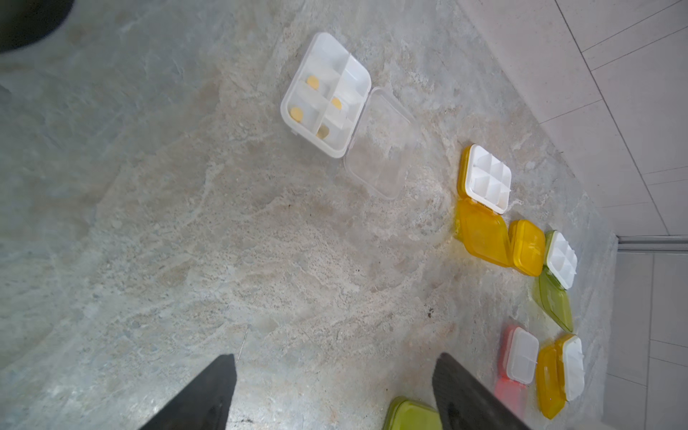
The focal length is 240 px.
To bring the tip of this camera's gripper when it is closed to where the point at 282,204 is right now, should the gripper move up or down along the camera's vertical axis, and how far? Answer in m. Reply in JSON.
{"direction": "up", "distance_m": 0.067}

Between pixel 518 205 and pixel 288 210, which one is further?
pixel 518 205

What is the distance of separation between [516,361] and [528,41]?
1.414 ft

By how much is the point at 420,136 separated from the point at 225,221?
0.228 metres

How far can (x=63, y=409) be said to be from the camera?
13.2cm

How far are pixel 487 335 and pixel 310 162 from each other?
0.313 meters

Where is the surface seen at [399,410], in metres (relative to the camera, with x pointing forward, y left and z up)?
(0.236, -0.065, -0.170)

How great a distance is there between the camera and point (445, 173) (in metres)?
0.298

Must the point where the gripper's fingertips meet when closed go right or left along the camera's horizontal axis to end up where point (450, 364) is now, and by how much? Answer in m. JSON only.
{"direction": "right", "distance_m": 0.041}

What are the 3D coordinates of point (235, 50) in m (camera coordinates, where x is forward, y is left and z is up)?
(0.187, 0.076, 0.128)

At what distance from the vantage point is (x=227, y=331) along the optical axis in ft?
0.567

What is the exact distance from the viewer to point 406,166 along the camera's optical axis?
0.266m

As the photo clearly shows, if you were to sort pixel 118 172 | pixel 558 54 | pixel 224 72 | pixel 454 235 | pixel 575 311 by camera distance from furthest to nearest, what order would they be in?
pixel 575 311, pixel 558 54, pixel 454 235, pixel 224 72, pixel 118 172

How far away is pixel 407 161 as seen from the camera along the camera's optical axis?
0.879ft

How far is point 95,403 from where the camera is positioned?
138mm

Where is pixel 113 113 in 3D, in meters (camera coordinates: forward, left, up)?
(0.150, 0.137, 0.066)

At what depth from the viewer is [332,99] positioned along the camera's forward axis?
21.4 cm

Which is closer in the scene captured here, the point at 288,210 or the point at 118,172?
the point at 118,172

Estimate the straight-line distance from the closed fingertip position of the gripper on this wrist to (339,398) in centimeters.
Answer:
14.8

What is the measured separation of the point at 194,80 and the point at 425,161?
9.33 inches

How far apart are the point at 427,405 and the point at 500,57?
0.483 m

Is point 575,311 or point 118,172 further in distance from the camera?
point 575,311

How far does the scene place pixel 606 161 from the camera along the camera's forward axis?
46.1 cm

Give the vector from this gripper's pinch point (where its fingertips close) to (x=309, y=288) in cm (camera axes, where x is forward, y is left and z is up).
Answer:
(10.9, 2.1, 0.1)

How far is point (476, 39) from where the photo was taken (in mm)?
341

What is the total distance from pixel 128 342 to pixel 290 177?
0.148 meters

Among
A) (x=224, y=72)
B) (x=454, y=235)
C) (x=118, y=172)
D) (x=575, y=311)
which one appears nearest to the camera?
(x=118, y=172)
